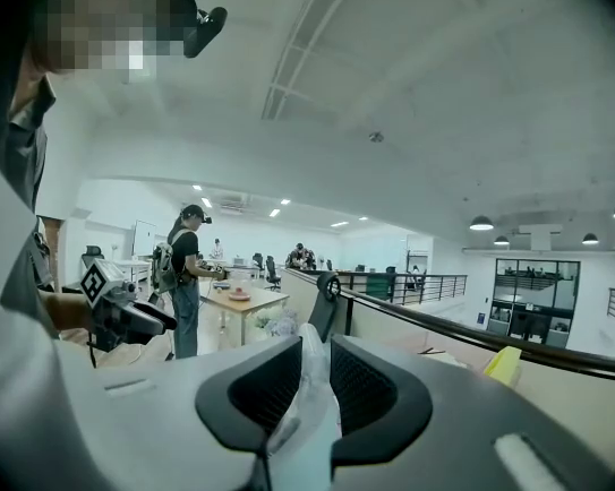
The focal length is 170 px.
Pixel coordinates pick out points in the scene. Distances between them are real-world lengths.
[INFO] Distance (the spot at pixel 399,209, the spot at pixel 206,162): 12 feet.
[INFO] Distance (the spot at pixel 278,170, the spot at pixel 423,204): 11 feet.
[INFO] Distance (the spot at pixel 203,181, the spot at pixel 272,327): 8 feet.
[INFO] the spot at pixel 203,181 camera distance: 7 feet.
[INFO] farther target (the spot at pixel 272,327, the spot at pixel 202,153): The spot at pixel 202,153.
[INFO] estimated depth of the spot at pixel 423,204: 12 feet.
